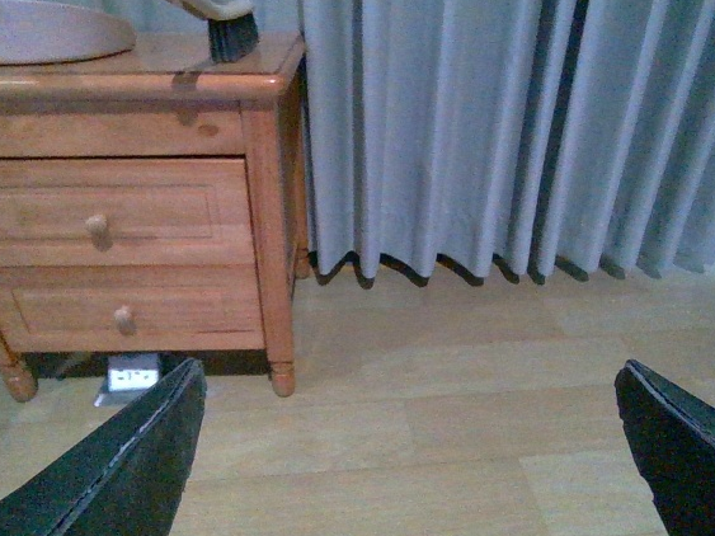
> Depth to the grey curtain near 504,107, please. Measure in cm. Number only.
85.3
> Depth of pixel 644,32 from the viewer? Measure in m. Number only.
0.796
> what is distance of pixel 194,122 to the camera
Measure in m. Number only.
0.593
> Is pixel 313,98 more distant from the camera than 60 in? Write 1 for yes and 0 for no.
0
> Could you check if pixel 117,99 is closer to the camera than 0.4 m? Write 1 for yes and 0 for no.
0
